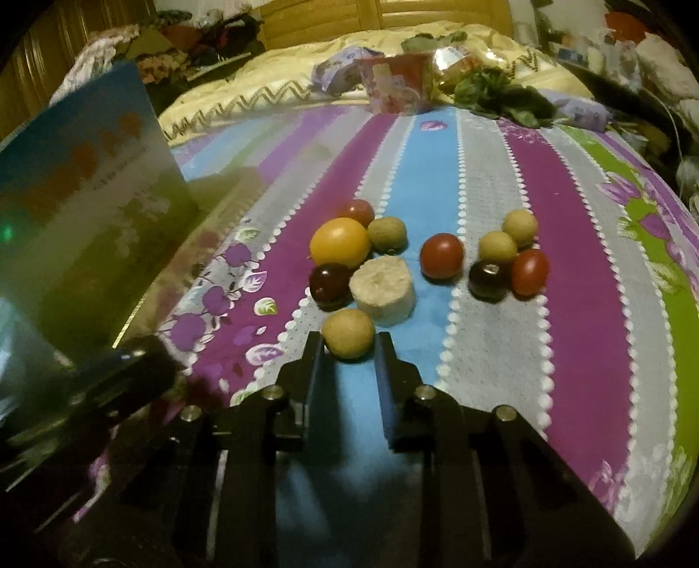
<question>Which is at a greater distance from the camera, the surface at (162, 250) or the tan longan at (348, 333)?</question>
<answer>the surface at (162, 250)</answer>
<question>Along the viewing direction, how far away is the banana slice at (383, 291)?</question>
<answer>about 13.3 cm</answer>
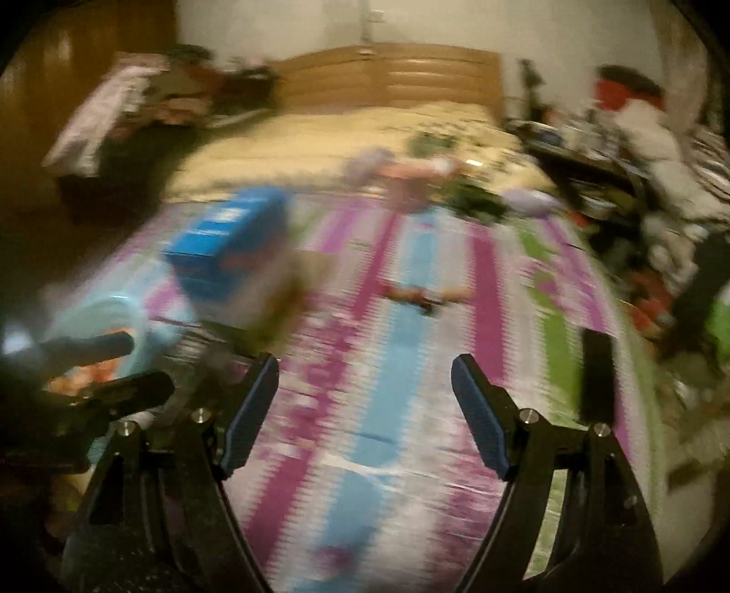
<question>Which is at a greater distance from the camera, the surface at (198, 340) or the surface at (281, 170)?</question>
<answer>the surface at (281, 170)</answer>
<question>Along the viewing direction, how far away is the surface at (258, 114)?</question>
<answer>about 142.3 cm</answer>
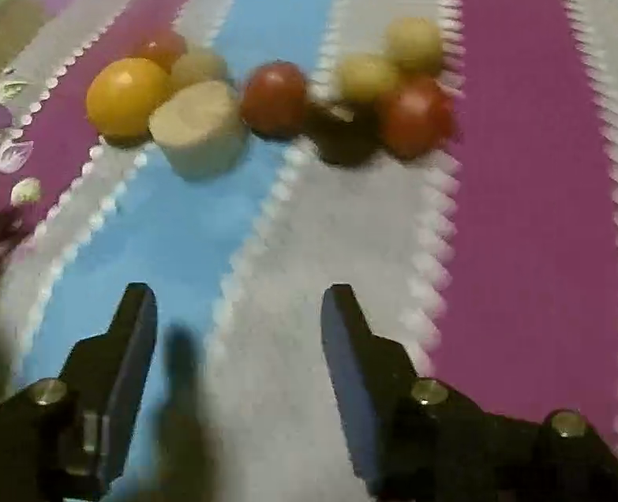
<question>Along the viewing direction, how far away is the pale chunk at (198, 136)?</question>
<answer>about 15.8 cm</answer>
